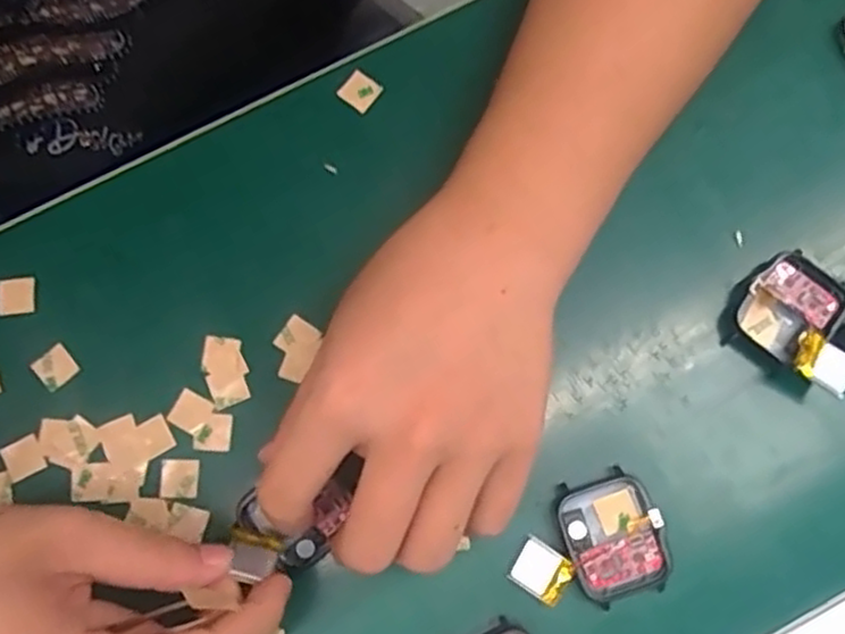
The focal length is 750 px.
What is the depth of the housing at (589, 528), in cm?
29.4
